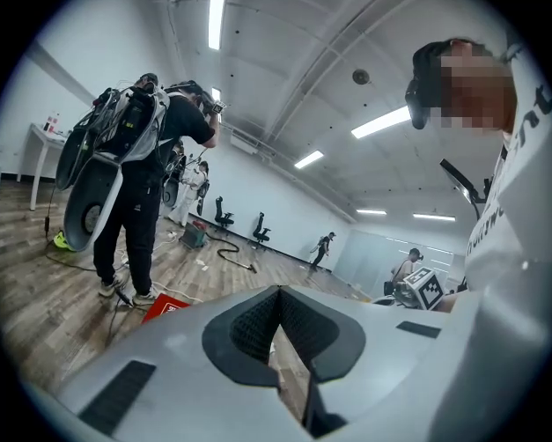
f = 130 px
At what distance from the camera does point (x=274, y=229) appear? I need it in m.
I'd estimate 4.96m.
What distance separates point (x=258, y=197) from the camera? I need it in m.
Roughly 4.66m.
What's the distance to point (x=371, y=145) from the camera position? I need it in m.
The depth is 2.65m.
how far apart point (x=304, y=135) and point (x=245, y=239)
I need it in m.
Approximately 3.85m.
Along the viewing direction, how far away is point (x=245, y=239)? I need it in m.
Somewhere near 4.61m.
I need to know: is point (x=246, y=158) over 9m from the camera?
No.
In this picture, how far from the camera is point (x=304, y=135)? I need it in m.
It's 3.41m away.
